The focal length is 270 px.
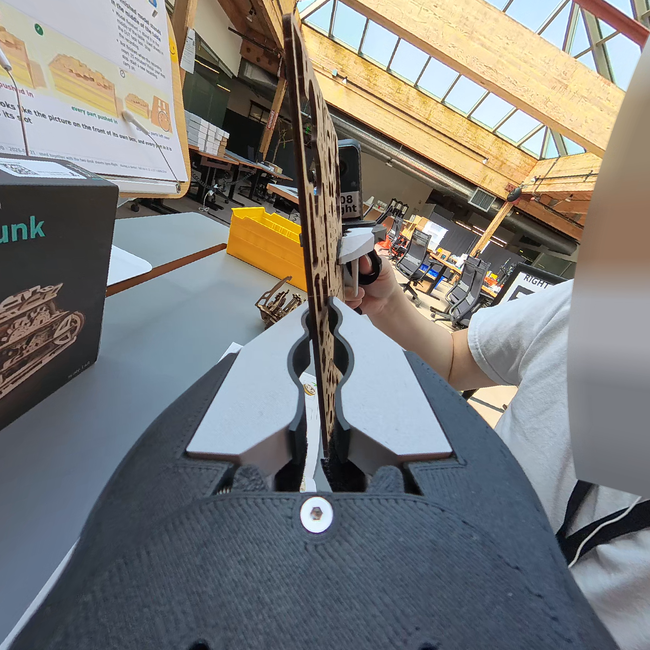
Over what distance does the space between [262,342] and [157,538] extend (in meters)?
0.062

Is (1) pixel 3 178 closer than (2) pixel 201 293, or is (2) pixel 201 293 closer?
(1) pixel 3 178

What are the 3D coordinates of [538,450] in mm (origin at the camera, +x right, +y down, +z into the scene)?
(254, 149, 324)

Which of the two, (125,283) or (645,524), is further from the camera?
(125,283)

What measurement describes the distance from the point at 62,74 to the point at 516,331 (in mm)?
567

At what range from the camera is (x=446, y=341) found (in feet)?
1.472

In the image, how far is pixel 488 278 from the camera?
3962 mm

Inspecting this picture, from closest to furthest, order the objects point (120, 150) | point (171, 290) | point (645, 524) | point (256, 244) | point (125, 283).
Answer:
point (645, 524), point (120, 150), point (125, 283), point (171, 290), point (256, 244)

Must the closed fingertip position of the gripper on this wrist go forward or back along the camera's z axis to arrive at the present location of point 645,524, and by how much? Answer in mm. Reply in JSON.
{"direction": "forward", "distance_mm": 78}

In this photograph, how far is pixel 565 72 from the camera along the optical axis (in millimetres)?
3330

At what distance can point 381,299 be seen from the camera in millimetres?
357

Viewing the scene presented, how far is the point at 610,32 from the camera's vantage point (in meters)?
4.032

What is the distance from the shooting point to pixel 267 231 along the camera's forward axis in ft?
1.985

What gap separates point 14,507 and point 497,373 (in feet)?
1.665

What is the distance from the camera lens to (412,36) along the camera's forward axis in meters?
3.344

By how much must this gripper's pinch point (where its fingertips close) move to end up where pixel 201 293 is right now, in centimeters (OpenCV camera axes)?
(-20.5, -3.8, 30.0)

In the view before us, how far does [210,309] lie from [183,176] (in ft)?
0.672

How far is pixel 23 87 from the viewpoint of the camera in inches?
8.41

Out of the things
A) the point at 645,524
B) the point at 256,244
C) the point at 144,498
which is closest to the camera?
the point at 144,498

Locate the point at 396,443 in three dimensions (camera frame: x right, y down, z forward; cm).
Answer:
(1.7, 2.9, 6.6)

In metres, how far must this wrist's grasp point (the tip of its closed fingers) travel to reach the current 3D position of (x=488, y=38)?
5.025

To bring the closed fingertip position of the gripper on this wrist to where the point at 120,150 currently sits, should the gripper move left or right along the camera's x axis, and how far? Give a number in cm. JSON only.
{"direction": "left", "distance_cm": 22.6}

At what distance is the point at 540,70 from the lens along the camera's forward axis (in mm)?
3341

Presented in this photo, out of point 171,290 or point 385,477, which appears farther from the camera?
point 171,290

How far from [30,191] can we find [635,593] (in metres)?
0.502

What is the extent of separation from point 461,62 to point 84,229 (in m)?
4.877

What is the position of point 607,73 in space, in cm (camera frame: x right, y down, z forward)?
(460.7, -408.9, 444.2)
